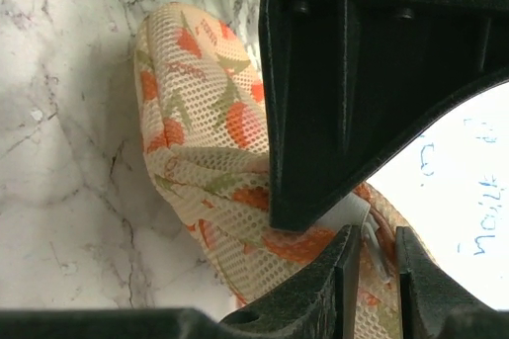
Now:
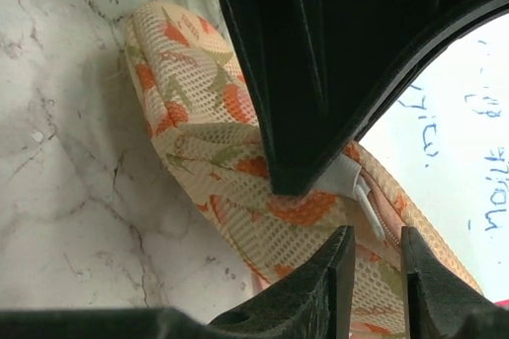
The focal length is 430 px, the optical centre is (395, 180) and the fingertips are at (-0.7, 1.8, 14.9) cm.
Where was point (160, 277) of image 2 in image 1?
[148, 276]
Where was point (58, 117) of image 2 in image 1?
[61, 96]
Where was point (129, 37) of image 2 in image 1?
[141, 40]
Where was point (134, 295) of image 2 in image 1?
[120, 293]
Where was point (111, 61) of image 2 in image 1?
[121, 45]
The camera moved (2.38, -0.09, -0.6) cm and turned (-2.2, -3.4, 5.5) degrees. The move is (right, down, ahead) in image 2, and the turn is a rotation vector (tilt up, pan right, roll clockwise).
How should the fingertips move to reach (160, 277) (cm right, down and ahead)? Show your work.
Same point in image 1: (148, 276)
Lens distortion: small
Without the rotation = (148, 276) rotated by (2.2, 3.4, -5.5) degrees = (192, 277)
Parallax in x = 192 - 160 = 32 px
Pixels from centre = 192 - 395 = -203 px
Depth = (focal length * move right - pixels from centre * move ahead) / parallax = (430 * 2.38 - (-203) * (-0.6)) / 32 = (1023.4 - 121.8) / 32 = 901.6 / 32 = 28.2 cm
Right of the camera ~ -15.6 cm
Down from the camera ~ 6.4 cm
Offset = (right, down, depth) - fingertips = (-15.6, 6.4, 28.2) - (-0.7, 1.8, 14.9) = (-14.9, 4.6, 13.3) cm
Is that point where the fingertips would close? no
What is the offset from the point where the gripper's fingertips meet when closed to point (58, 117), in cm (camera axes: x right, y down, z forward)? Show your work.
Same point in image 1: (61, 96)
Lens distortion: small
Without the rotation = (61, 96) rotated by (2.2, 3.4, -5.5) degrees = (91, 113)
Parallax in x = 91 - 58 = 33 px
Pixels from centre = 91 - 395 = -304 px
Depth = (focal length * move right - pixels from centre * move ahead) / parallax = (430 * 2.38 - (-304) * (-0.6)) / 33 = (1023.4 - 182.4) / 33 = 841 / 33 = 25.5 cm
Right of the camera ~ -20.3 cm
Down from the camera ~ -3.8 cm
Offset = (right, down, depth) - fingertips = (-20.3, -3.8, 25.5) - (-0.7, 1.8, 14.9) = (-19.6, -5.6, 10.6) cm
Is that point where the fingertips would close? no
